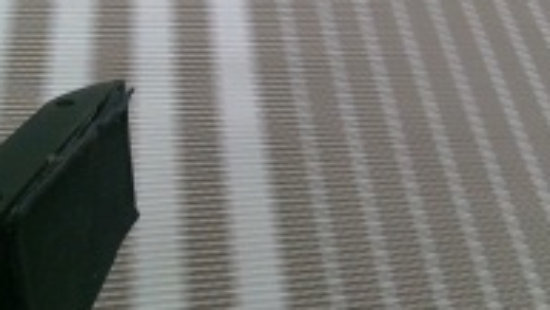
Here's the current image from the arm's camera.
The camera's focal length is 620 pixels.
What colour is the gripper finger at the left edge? The gripper finger is black, with a slightly greenish tint.
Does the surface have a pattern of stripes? Yes, it does.
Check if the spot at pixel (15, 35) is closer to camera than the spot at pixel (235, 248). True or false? false
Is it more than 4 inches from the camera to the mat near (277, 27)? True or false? true
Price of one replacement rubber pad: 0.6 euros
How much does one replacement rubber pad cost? 0.6 euros
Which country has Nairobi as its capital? Nairobi is the capital of Kenya.
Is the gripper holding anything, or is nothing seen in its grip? Nothing can be seen in its grip.
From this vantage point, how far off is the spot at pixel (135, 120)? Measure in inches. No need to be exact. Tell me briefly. 7 inches.
